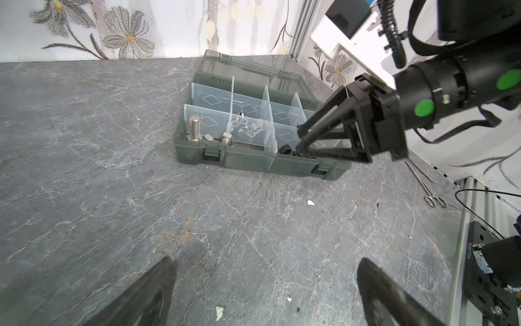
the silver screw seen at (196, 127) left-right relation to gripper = left
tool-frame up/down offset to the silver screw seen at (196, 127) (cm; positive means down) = -0.4
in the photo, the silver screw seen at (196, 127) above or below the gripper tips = above
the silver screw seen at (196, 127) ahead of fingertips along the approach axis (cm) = 20.9
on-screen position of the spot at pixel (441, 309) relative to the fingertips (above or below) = below
